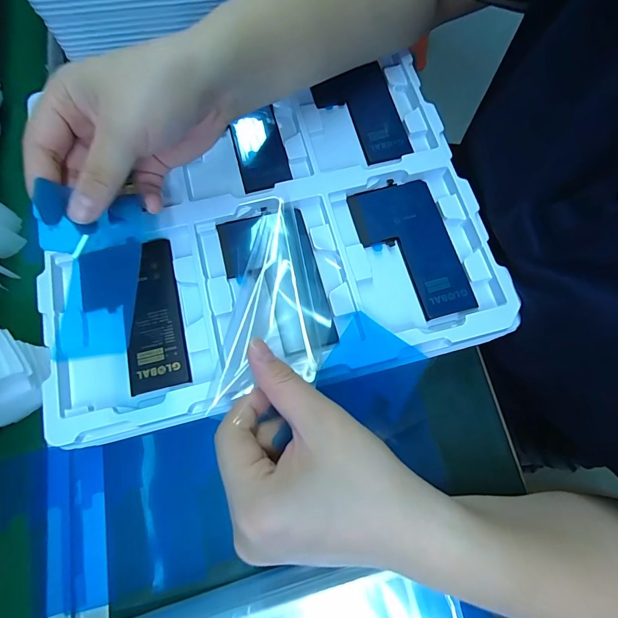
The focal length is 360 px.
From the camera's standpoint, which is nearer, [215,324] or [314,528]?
[314,528]

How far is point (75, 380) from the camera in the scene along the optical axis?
0.239 m

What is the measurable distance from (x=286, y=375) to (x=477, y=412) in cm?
17.8

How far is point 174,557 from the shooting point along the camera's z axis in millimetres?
246

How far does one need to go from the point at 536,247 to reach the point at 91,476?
1.116 feet

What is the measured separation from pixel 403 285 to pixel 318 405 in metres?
0.128

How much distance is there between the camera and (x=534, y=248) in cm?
22.3

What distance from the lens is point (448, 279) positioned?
0.855ft

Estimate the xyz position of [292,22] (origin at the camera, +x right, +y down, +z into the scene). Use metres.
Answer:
(-0.011, -0.182, 0.229)

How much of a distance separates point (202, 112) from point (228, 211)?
0.232 feet

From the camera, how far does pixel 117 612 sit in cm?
23.6

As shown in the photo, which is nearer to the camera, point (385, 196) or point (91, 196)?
point (91, 196)

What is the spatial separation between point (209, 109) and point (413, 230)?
162 millimetres

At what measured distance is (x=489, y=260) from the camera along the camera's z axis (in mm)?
261

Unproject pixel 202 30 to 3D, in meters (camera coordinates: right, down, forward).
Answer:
(-0.060, -0.158, 0.204)

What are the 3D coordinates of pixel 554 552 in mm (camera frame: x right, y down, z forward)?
(126, 125, 186)

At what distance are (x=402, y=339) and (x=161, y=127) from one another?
0.642 ft

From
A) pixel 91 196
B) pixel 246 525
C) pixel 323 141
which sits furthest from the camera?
pixel 323 141

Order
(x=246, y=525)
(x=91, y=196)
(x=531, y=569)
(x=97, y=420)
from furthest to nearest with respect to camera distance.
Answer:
(x=97, y=420) > (x=91, y=196) > (x=531, y=569) > (x=246, y=525)

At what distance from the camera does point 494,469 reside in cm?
26.3

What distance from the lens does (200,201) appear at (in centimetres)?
27.2

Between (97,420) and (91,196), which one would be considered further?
(97,420)

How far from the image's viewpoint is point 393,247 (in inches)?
10.64
